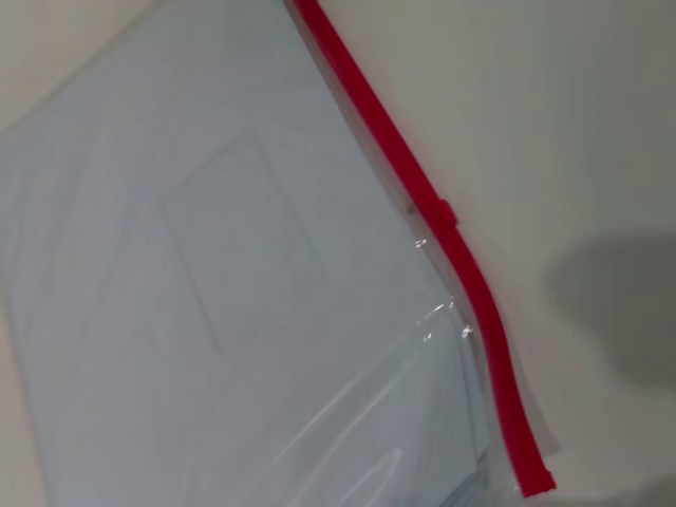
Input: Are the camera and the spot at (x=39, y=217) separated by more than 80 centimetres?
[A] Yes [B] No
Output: B
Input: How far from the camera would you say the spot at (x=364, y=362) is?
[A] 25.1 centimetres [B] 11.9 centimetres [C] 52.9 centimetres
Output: A
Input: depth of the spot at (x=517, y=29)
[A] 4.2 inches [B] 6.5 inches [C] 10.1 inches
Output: C
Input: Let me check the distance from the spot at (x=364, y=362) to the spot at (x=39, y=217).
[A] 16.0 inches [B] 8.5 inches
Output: B
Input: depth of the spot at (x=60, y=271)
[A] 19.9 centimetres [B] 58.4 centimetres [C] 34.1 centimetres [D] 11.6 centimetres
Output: C
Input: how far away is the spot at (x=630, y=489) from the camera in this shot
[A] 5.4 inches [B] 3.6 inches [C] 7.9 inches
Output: C
